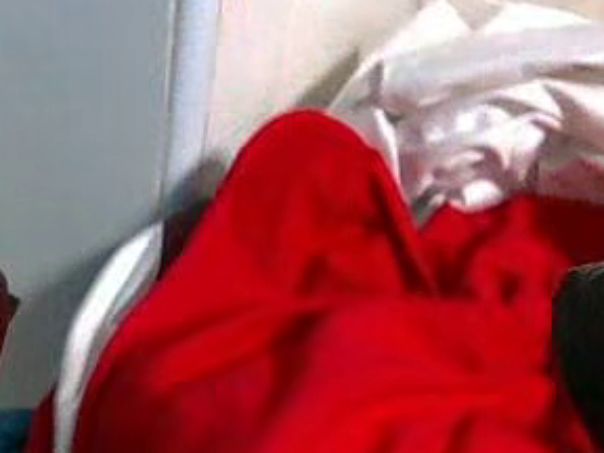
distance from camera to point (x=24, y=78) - 35.1 cm.
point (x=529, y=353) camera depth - 26.9 cm.
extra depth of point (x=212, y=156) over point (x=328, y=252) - 6.6 cm.
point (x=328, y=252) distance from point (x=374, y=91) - 6.7 cm.
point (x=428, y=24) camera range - 34.7 cm.
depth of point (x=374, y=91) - 31.5 cm.
